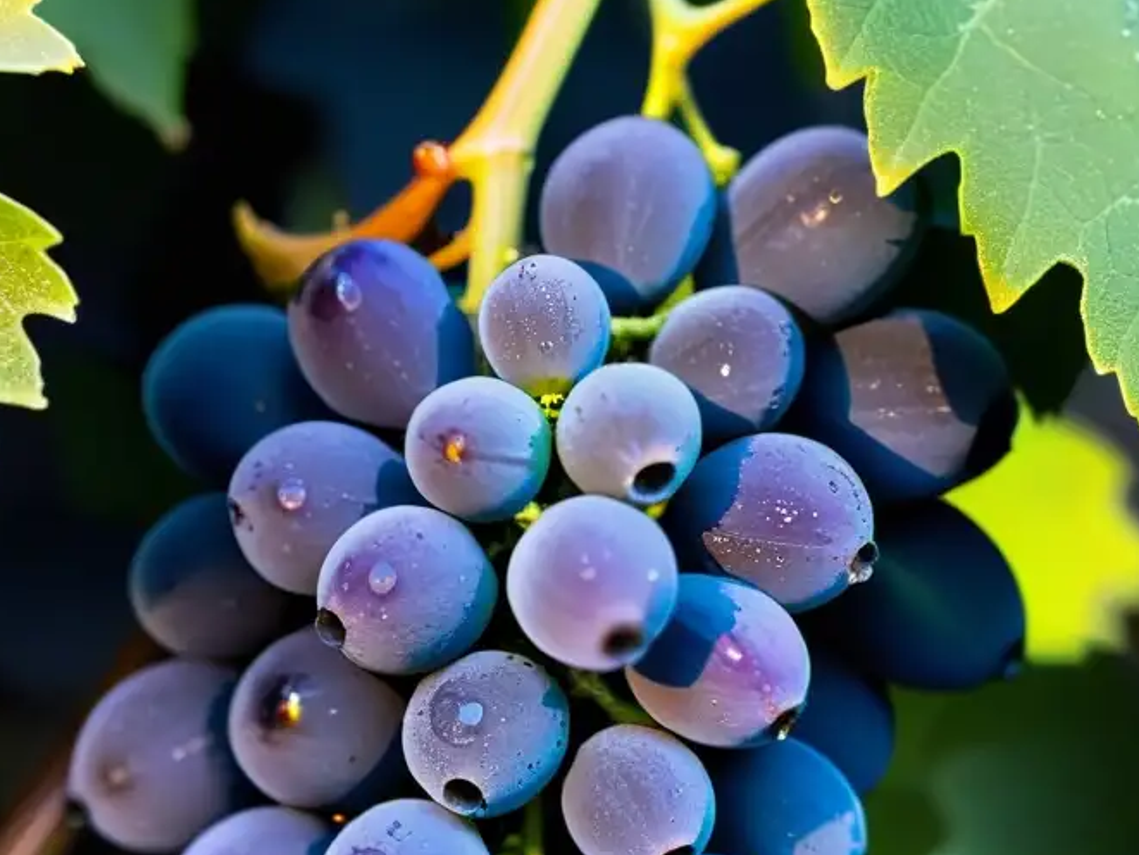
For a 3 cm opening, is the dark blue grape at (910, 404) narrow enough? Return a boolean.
true
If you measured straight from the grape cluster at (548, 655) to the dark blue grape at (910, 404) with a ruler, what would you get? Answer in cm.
4.3 cm
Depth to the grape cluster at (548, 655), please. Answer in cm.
20.4 cm
